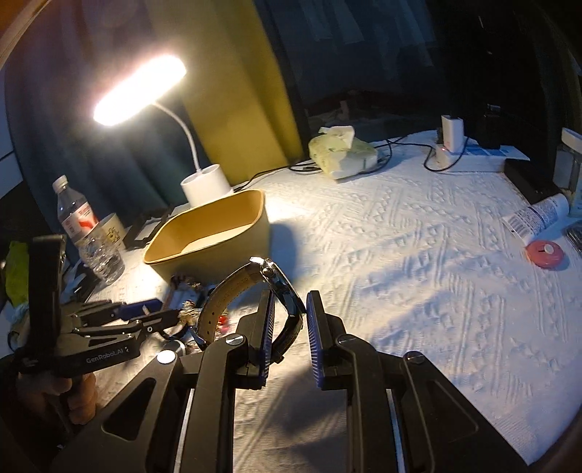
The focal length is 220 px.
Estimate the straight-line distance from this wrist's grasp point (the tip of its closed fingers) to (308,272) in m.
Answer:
0.090

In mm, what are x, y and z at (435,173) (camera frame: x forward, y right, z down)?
(286, 227, -105)

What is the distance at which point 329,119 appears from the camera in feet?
1.494

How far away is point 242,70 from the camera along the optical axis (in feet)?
1.056

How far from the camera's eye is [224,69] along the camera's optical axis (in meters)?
0.318

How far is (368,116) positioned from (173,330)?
1.839 ft

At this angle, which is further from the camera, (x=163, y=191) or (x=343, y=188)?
(x=163, y=191)

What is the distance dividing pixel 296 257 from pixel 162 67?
306 mm

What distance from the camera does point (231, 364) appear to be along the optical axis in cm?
6.7

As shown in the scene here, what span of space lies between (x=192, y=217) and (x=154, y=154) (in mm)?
270

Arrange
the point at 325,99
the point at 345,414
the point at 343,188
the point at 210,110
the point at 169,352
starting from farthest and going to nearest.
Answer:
the point at 325,99 → the point at 210,110 → the point at 343,188 → the point at 345,414 → the point at 169,352

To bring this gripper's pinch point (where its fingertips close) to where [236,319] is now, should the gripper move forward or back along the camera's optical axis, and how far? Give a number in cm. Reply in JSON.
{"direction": "forward", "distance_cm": 6.6}

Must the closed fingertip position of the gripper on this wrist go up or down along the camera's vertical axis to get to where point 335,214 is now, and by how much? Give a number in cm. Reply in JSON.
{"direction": "up", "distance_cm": 6.9}

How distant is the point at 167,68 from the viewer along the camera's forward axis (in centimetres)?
19.7

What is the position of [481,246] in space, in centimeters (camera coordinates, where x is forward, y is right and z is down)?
(15.8, 18.6, 0.6)

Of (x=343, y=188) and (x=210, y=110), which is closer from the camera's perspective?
(x=343, y=188)

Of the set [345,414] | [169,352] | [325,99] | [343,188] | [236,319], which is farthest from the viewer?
[325,99]

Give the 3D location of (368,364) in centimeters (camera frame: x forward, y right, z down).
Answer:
(6.4, 2.6, 4.2)

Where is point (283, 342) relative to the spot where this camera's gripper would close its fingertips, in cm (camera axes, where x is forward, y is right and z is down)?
(-2.3, -0.5, 1.6)

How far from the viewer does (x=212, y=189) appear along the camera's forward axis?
42.5cm

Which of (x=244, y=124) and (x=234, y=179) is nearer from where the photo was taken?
(x=244, y=124)

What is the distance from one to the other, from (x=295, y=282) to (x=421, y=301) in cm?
11.6

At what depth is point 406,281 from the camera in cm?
16.9

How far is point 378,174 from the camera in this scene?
13.24 inches

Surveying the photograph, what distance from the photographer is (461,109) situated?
0.426 metres

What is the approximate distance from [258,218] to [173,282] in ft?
0.396

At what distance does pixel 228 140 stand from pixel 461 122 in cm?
44.4
